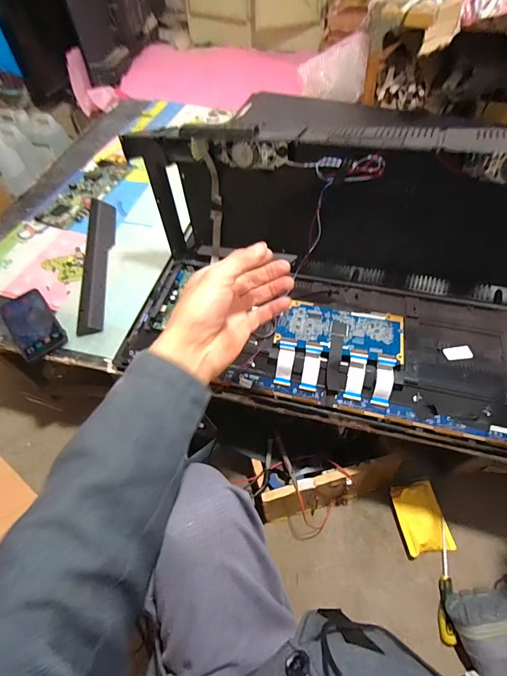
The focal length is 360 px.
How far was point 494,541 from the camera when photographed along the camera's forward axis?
0.702 meters

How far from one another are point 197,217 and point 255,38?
1438 millimetres

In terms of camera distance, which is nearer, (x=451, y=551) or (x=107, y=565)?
(x=107, y=565)

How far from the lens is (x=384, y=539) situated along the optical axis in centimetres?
70.0

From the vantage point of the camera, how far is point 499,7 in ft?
2.403

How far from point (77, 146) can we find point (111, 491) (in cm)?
112.9

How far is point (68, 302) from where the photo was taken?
0.695 meters

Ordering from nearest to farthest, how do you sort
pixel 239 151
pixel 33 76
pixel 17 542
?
1. pixel 17 542
2. pixel 239 151
3. pixel 33 76

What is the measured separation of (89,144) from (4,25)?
0.561m

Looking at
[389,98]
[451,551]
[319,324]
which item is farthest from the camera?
[389,98]

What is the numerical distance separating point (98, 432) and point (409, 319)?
50.6cm

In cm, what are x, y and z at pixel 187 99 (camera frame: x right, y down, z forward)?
(-26.6, -96.5, 144.5)

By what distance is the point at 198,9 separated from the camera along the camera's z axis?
1546 mm

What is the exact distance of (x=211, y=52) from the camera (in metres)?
1.596

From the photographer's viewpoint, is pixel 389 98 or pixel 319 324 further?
pixel 389 98

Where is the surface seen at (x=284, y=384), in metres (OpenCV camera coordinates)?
(0.049, 0.073, 0.560)

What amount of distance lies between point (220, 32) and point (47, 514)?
2019mm

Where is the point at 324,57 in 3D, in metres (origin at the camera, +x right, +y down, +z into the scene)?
(0.245, -0.974, 1.238)

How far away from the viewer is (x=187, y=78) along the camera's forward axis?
1.496m

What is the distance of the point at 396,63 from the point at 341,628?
4.943 ft

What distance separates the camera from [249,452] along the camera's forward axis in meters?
0.715

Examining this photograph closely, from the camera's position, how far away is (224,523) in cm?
30.3

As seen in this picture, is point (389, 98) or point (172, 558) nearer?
point (172, 558)
